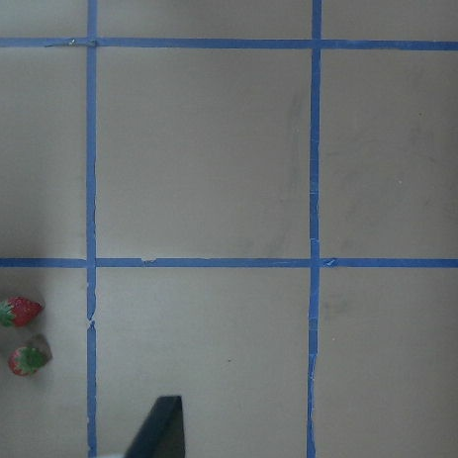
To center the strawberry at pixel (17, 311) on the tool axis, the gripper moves 0.293 m left and 0.050 m down.
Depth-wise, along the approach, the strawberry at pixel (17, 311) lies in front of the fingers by 0.308 m.
